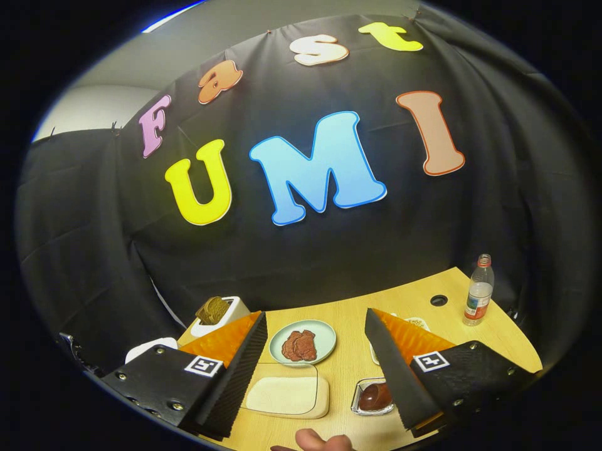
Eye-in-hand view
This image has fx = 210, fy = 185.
distance from camera to point (x=218, y=184)?
Answer:
~61 cm
Is the separation between point (x=285, y=317) and the camera under 40 cm? Yes or no?
Answer:
No
What's nearer the camera in this picture, point (x=222, y=160) or point (x=146, y=210)?
Answer:
Point (x=222, y=160)
Distance from point (x=146, y=210) to point (x=209, y=141)?
Answer:
~44 cm
how far away is point (x=222, y=160) from point (x=278, y=205)
Answer:
~26 cm
depth of point (x=209, y=141)
Answer:
~58 cm
Determine whether point (x=285, y=172) is located at a distance greater than 71 cm from the camera. Yes or no?
Answer:
No
Compute the depth of point (x=278, y=205) in camera coordinates.
Answer:
~58 cm
